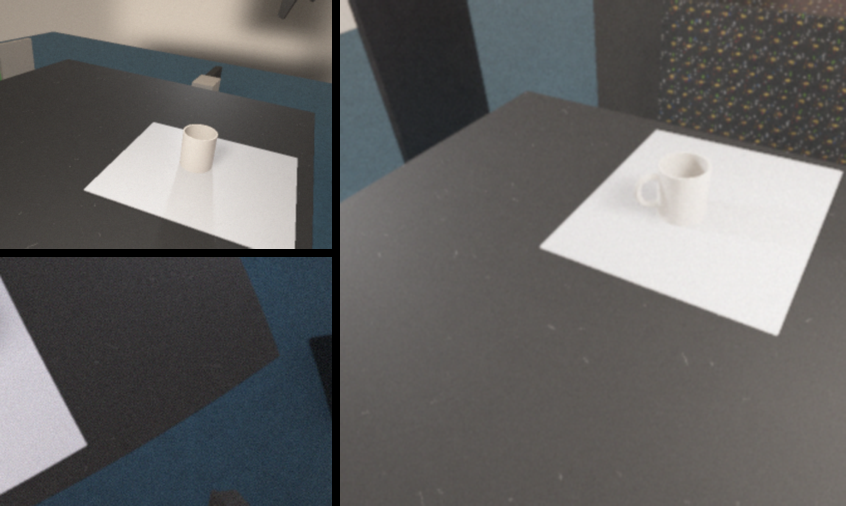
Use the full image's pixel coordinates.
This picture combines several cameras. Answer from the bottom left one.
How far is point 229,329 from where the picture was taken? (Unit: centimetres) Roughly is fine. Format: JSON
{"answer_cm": 57}
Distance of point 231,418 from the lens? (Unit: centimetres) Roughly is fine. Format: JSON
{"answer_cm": 176}
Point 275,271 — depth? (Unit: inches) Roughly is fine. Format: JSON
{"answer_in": 75}
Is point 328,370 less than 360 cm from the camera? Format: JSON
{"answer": true}
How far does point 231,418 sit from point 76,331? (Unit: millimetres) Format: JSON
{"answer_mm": 1386}
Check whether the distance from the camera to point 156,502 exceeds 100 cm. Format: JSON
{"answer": true}
